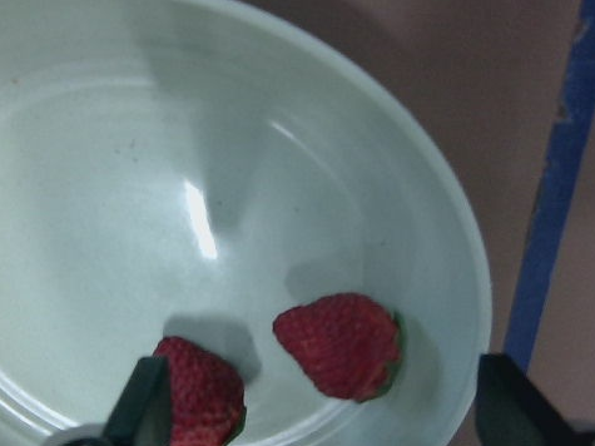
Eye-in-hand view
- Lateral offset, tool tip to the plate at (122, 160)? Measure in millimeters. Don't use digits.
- fifty-four millimetres left
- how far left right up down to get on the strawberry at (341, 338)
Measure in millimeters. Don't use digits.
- five millimetres right, nine millimetres up
